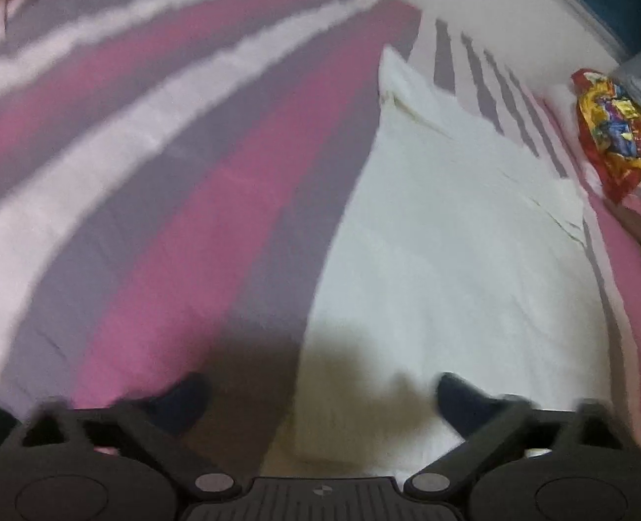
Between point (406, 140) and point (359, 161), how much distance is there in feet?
0.302

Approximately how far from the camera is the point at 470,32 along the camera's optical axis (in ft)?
3.705

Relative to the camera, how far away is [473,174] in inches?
14.89

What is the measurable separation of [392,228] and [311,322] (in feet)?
0.345

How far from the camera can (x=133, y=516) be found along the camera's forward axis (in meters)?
0.044

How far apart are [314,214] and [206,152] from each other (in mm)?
83

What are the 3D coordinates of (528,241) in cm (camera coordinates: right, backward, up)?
(22.3, -35.3, 2.4)

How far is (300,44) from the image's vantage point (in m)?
0.416

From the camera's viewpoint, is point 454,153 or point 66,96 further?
point 454,153

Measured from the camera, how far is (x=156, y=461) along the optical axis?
0.205 ft

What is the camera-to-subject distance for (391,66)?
0.473 meters

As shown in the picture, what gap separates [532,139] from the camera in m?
0.653

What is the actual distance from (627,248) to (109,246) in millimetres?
945

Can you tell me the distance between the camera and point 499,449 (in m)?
0.068

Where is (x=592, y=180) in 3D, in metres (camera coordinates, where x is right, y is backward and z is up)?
(0.683, -0.734, 0.218)

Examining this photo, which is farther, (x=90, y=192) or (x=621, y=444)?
(x=90, y=192)

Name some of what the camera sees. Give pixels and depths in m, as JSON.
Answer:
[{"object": "white knitted garment", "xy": [451, 223], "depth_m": 0.297}]

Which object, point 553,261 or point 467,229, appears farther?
point 553,261
